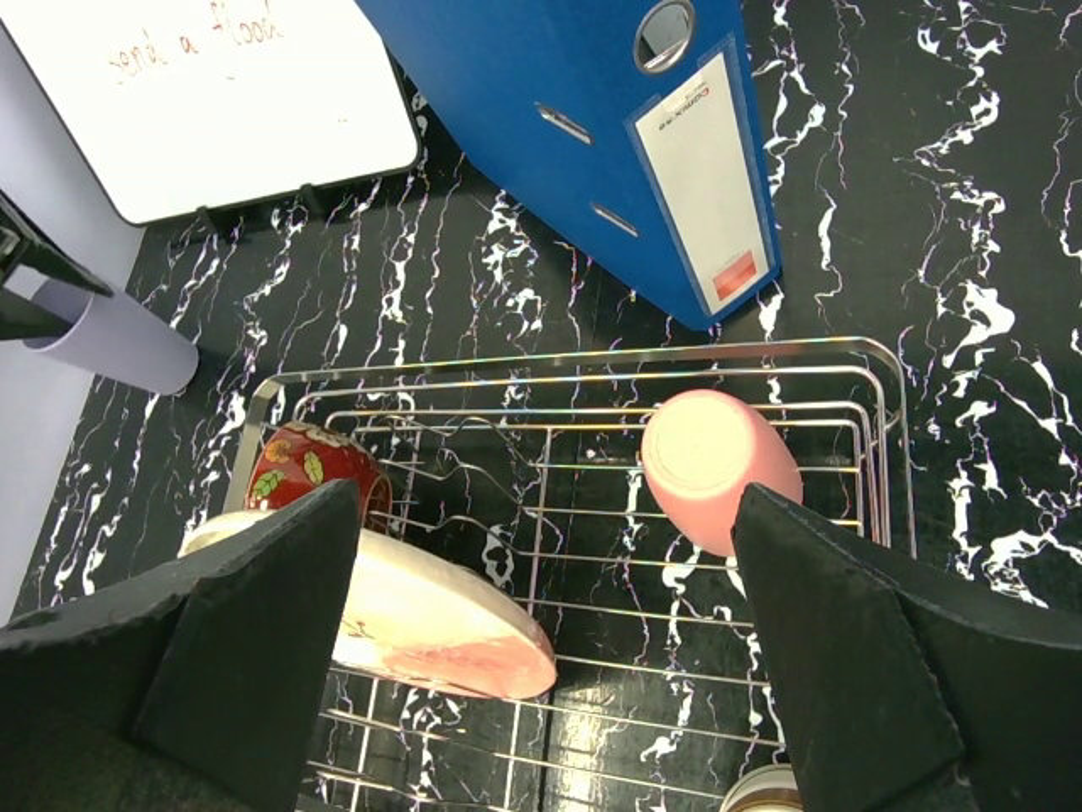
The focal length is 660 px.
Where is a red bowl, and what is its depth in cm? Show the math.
Pixel: (306, 455)
Edges: (257, 462), (389, 485)
Span in the image = sqrt((389 - 257)**2 + (485 - 462)**2) = 134 px
True span ~ 8.5 cm
Distance from the camera = focal length * true span / span in the image = 660 * 8.5 / 134 = 41.9 cm
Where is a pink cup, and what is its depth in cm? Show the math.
Pixel: (707, 444)
Edges: (661, 507), (768, 425)
Span in the image = sqrt((768 - 661)**2 + (507 - 425)**2) = 135 px
True span ~ 6.2 cm
Distance from the camera = focal length * true span / span in the image = 660 * 6.2 / 135 = 30.3 cm
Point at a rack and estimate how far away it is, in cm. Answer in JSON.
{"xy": [509, 455], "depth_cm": 49.1}
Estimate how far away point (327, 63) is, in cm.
57.0
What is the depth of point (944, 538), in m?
0.365
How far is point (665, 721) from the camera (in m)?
0.391
